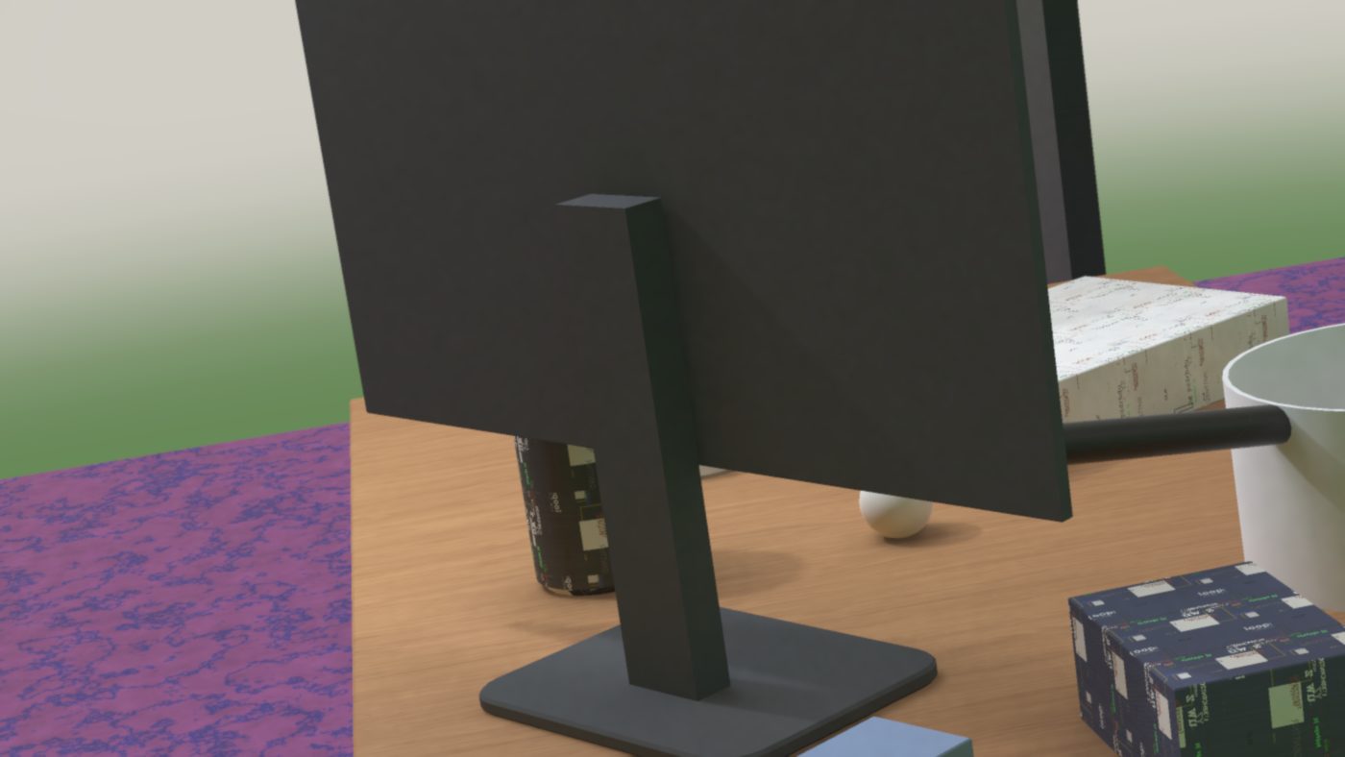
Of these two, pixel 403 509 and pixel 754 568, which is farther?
pixel 403 509

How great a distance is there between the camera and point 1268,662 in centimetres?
122.6

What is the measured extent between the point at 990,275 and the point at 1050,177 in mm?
2420

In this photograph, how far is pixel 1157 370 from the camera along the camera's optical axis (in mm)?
1852

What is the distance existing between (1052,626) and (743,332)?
27.1 cm

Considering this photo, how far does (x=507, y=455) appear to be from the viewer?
2023mm

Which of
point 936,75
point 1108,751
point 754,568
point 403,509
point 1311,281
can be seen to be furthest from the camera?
point 1311,281

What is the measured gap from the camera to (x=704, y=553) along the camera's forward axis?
4.702 feet

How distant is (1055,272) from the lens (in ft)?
12.085

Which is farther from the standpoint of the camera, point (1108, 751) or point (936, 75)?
point (1108, 751)

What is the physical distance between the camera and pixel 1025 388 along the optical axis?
1.241m

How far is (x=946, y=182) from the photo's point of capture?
4.077ft

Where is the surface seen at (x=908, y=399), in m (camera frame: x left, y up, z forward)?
(-0.114, -0.010, 1.299)

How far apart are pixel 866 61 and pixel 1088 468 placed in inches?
23.36

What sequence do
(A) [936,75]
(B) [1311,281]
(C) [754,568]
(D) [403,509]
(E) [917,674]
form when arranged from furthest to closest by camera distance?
(B) [1311,281]
(D) [403,509]
(C) [754,568]
(E) [917,674]
(A) [936,75]

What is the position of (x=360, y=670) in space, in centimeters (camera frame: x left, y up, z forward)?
(18.5, -17.3, 159.6)

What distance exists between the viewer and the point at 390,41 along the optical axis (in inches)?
60.14

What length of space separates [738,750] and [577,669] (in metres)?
0.176

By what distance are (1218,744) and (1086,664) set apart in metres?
0.128

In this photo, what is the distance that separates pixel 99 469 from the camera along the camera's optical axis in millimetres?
6019

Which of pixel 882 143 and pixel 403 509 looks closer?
pixel 882 143

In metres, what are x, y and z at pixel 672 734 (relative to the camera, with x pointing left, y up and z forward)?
(0.000, -0.185, 1.398)

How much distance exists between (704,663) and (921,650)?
0.121 meters
